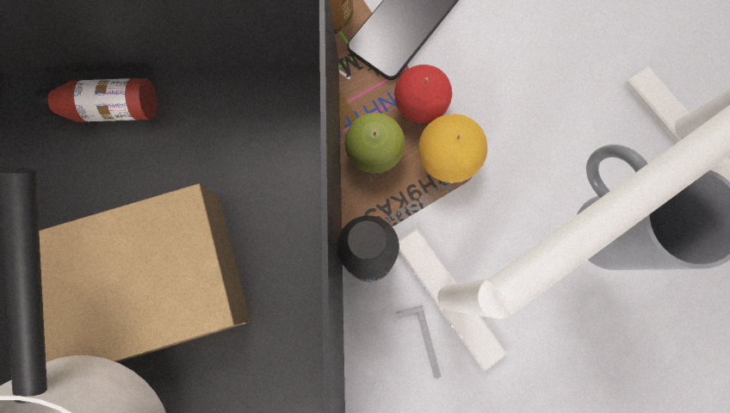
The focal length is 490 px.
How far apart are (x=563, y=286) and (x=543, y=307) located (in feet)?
0.102

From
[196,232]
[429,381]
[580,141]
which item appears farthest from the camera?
[580,141]

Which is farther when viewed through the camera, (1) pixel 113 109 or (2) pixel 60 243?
(1) pixel 113 109

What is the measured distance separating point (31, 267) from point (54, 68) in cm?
33.0

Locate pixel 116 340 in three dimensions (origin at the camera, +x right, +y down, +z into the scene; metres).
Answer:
(-0.232, 0.125, 0.463)

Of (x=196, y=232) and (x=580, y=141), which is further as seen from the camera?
(x=580, y=141)

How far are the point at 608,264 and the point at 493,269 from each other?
0.451 feet

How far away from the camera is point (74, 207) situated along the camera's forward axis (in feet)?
1.812

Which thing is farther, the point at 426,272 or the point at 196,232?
the point at 426,272

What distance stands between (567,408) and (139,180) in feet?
1.712

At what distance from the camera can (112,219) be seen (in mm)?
484

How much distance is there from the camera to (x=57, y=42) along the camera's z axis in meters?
0.518

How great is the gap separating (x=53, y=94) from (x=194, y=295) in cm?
27.9

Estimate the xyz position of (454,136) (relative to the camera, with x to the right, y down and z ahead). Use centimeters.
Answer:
(9.0, -7.0, 49.2)

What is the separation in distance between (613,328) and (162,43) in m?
0.564

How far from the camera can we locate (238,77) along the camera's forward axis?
1.893ft

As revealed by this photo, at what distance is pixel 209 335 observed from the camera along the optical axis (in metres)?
0.524

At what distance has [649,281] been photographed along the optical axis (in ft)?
1.734

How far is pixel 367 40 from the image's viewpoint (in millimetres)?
576

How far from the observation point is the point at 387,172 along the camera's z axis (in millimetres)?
556

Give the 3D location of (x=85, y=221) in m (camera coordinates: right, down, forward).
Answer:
(-0.273, 0.015, 0.484)

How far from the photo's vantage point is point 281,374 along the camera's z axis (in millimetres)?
515

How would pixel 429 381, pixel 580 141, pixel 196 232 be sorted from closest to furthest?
pixel 196 232 → pixel 429 381 → pixel 580 141
